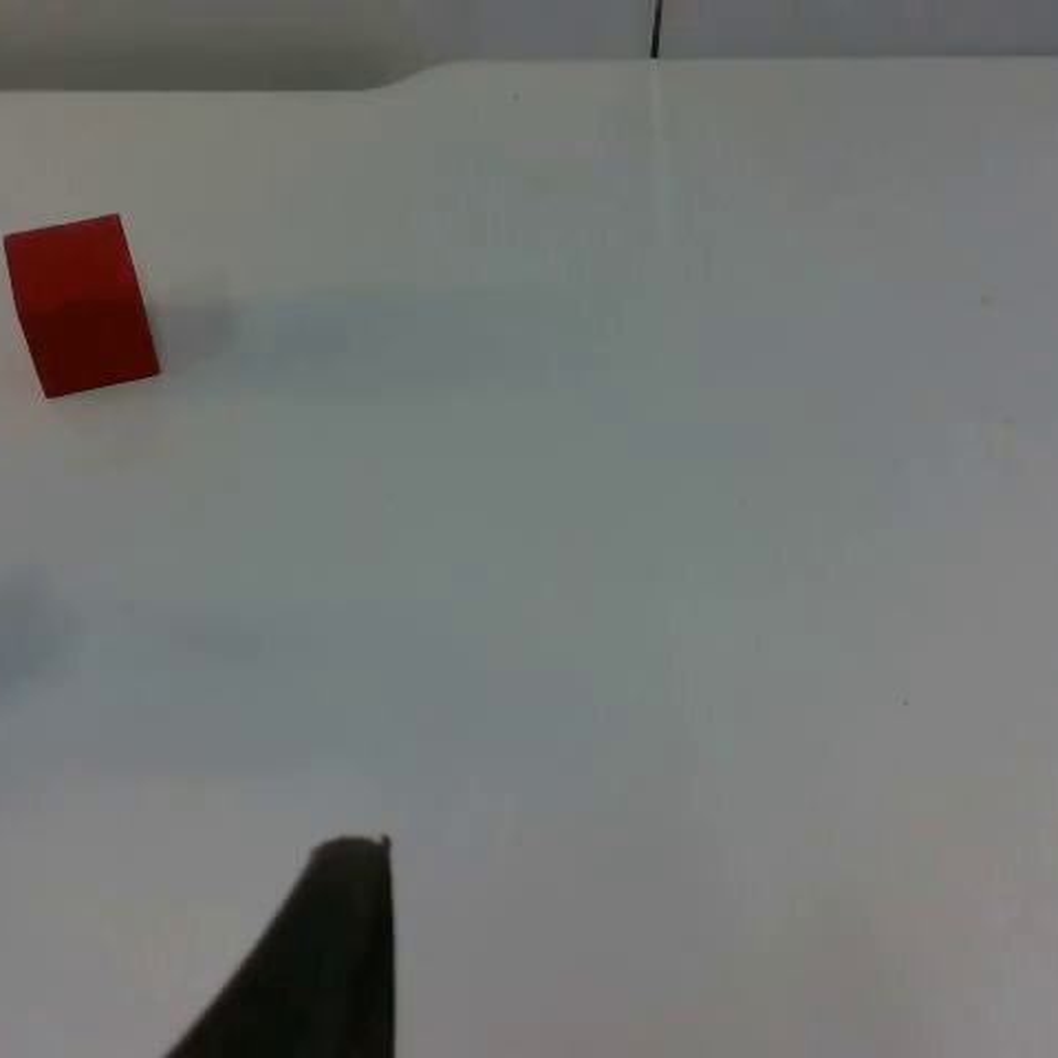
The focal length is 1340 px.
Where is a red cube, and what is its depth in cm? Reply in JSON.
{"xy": [80, 305], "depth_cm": 53.6}
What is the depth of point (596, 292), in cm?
60.6
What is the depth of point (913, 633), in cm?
47.9
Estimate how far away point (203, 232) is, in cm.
64.0
